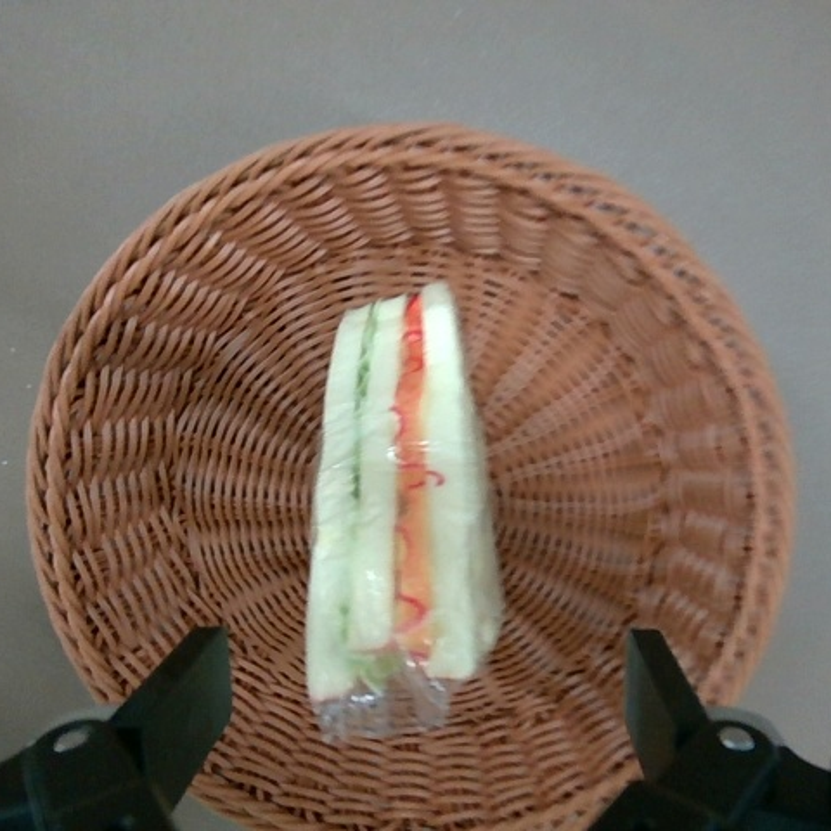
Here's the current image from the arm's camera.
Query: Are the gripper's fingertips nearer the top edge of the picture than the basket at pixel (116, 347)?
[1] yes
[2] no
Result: 2
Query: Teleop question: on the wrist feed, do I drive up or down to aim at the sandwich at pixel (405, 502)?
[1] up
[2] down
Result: 1
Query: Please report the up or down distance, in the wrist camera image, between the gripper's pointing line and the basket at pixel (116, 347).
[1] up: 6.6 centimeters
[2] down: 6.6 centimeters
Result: 1
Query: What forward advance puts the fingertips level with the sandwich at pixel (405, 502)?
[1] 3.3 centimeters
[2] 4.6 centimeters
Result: 2
